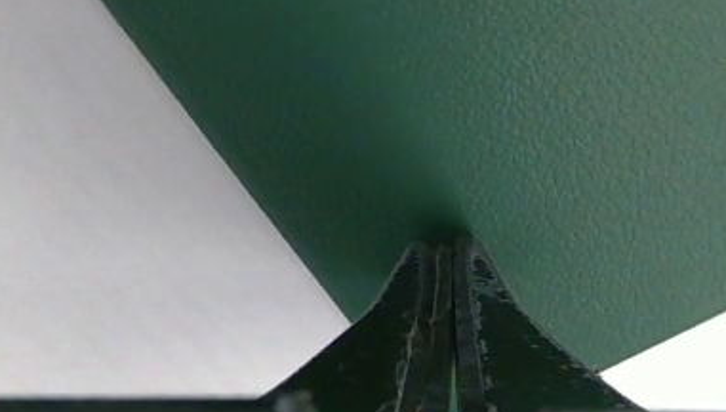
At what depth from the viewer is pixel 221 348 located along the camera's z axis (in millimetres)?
164

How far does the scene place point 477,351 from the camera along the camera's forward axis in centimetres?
9.2

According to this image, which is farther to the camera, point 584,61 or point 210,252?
point 210,252

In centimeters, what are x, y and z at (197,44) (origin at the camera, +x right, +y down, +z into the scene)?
(-2.6, -2.6, 13.5)

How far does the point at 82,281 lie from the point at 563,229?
0.088 meters

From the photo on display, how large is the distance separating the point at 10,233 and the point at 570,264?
0.330ft

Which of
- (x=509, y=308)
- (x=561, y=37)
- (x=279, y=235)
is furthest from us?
(x=279, y=235)

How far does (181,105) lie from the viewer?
14.1cm

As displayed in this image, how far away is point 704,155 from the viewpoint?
0.451ft

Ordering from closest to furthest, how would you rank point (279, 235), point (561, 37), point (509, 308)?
point (509, 308) < point (561, 37) < point (279, 235)

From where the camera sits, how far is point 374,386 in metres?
0.084

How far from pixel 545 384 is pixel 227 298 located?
0.087 meters

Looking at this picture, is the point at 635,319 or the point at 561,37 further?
the point at 635,319

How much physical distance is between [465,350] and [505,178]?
0.054 m

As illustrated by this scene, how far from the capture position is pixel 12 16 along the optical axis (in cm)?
13.6

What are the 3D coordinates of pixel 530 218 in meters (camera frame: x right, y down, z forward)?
(0.030, 0.002, 0.146)

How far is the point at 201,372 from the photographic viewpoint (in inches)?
6.59

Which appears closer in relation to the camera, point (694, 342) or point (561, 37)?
point (561, 37)

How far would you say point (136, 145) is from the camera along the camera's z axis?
145 mm

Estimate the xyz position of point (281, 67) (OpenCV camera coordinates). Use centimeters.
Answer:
(-1.3, -2.2, 13.5)

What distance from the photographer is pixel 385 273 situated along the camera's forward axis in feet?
0.502

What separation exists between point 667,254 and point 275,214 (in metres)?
0.072

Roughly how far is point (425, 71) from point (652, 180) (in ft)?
0.146
